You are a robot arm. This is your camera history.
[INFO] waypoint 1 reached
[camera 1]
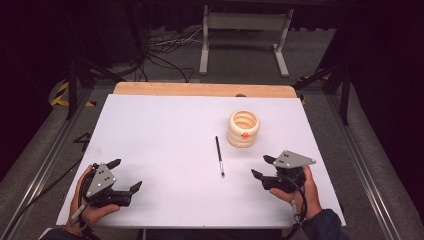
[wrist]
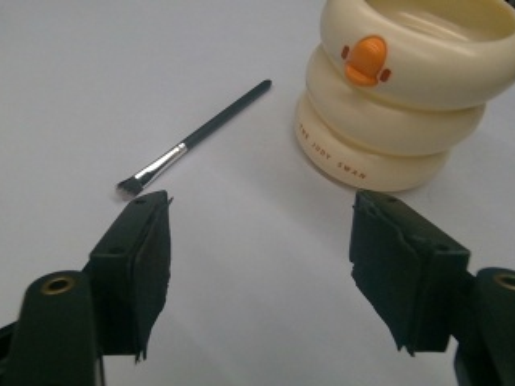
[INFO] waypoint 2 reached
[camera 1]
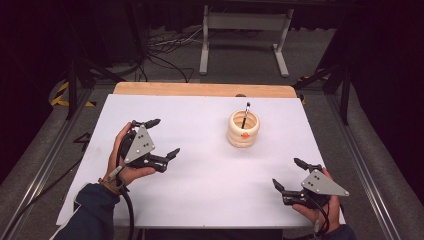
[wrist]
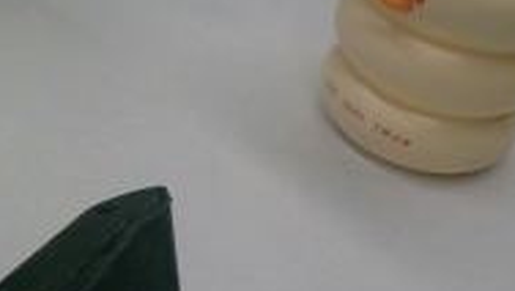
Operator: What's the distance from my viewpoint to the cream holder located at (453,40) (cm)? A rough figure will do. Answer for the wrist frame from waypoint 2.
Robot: 22
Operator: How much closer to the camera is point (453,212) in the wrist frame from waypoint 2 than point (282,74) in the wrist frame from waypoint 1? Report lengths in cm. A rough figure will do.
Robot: 5
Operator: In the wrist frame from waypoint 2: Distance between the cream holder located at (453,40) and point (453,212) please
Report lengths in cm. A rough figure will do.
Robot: 8
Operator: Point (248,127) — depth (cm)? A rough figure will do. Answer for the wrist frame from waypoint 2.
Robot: 28
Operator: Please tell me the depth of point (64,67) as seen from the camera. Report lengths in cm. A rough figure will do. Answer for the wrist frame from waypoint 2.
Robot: 30
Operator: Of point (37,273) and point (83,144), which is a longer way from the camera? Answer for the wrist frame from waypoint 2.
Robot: point (83,144)
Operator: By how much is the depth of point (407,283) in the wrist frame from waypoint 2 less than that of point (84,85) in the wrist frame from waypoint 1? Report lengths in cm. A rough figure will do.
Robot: 4
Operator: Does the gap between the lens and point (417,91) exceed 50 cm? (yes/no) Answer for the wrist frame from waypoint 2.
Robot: no
